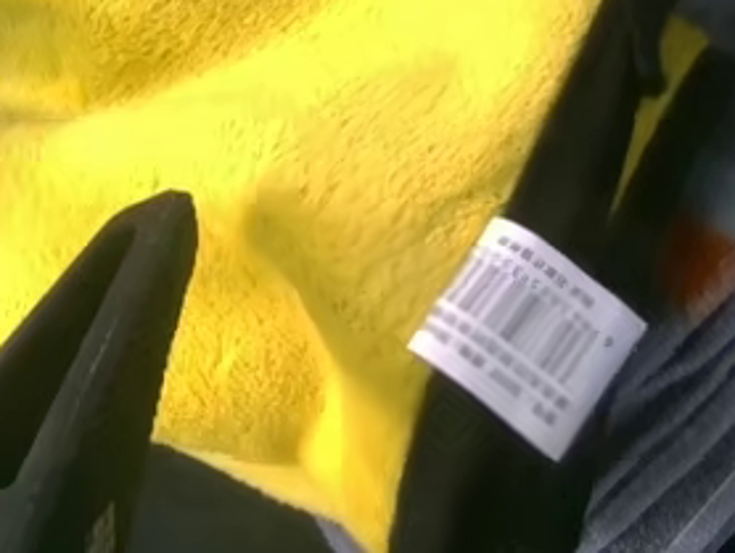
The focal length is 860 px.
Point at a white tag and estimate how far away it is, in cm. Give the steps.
Position in the image: (530, 334)
Edge pixels: (456, 284), (602, 390)
Size in pixels = sqrt((602 - 456)^2 + (390 - 284)^2) = 180 px
Physical size ≈ 2.7 cm
Depth = focal length * physical size / size in pixels = 860 * 2.7 / 180 = 12.9 cm
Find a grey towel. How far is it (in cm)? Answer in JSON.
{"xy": [733, 416], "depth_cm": 17.4}
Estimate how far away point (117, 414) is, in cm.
9.9
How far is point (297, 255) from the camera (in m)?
0.14
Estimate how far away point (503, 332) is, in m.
0.13
